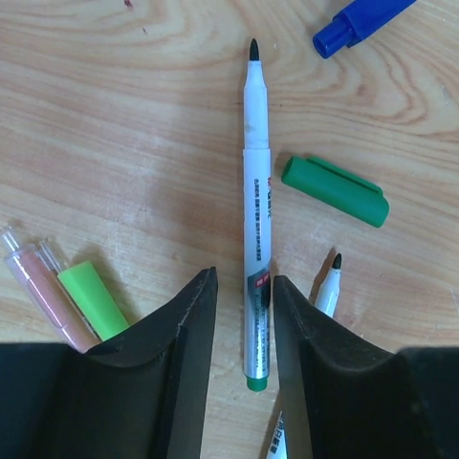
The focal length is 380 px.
The green cap at pixel (332, 185): how long? [cm] Answer in JSON.
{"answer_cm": 4.2}
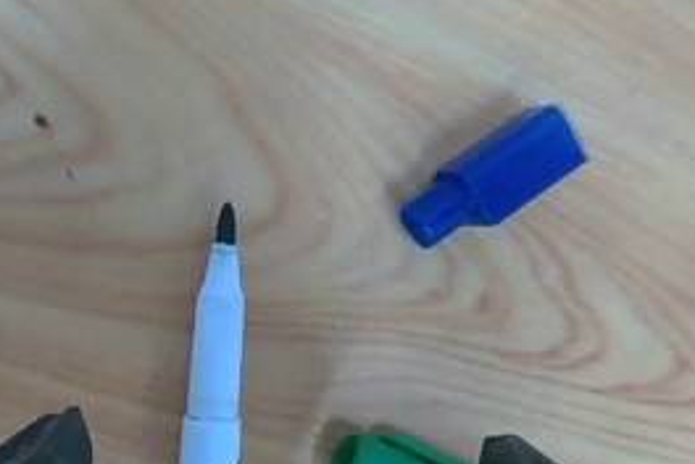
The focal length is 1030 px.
The dark blue cap at pixel (498, 175): how long? [cm] Answer in JSON.
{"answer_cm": 3.4}
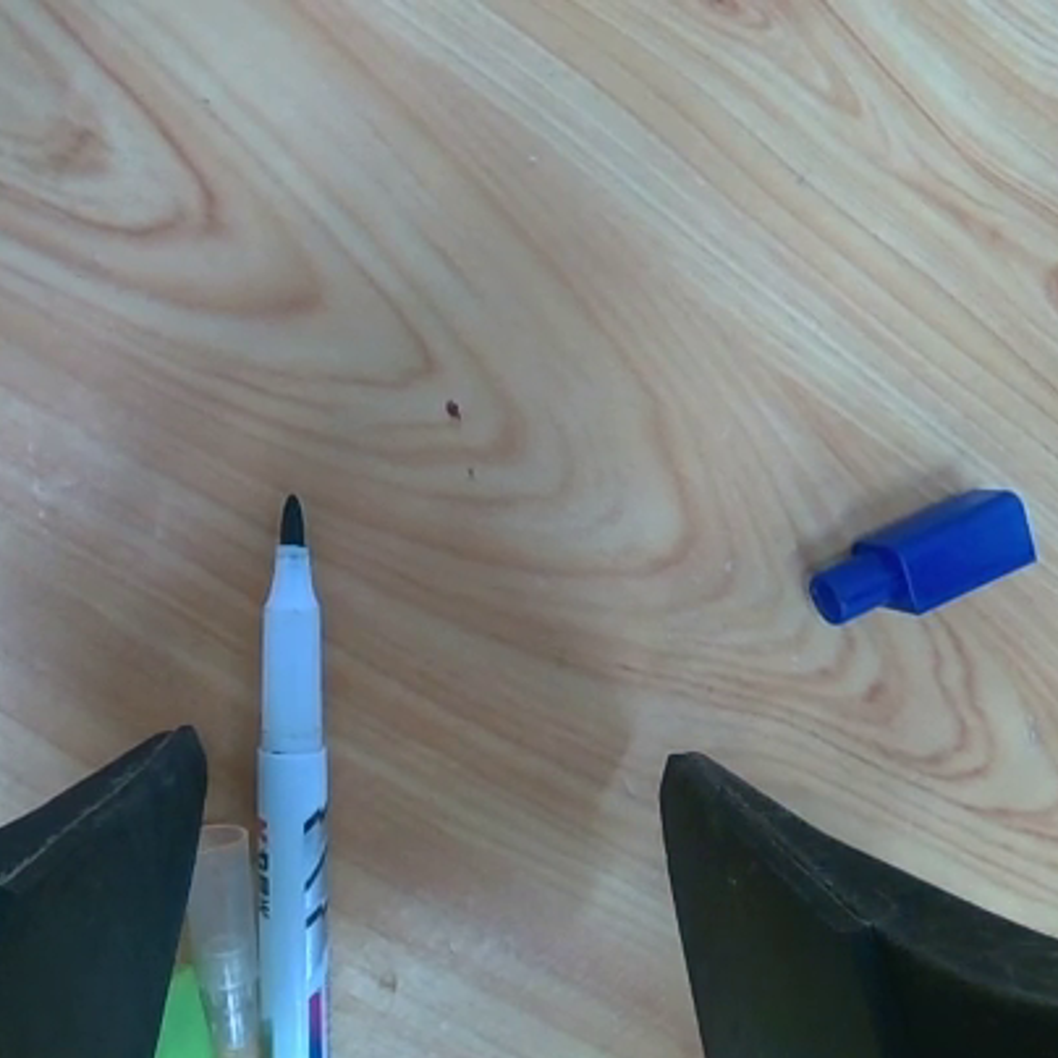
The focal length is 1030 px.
The blue cap at pixel (954, 548): how long? [cm] Answer in JSON.
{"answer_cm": 3.5}
